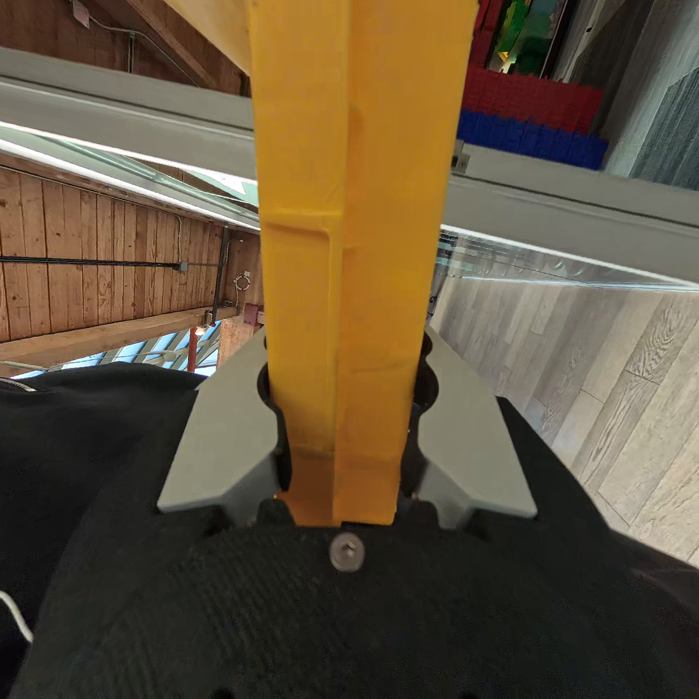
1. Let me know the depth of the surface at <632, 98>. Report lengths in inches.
61.7 inches
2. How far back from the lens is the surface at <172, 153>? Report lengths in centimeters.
63.4 centimeters
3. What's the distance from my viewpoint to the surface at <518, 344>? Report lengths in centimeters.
206.1 centimeters
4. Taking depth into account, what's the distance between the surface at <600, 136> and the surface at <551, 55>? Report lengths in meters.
1.948 meters
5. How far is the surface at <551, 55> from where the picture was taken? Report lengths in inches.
112.2 inches
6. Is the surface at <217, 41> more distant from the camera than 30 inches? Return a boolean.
false
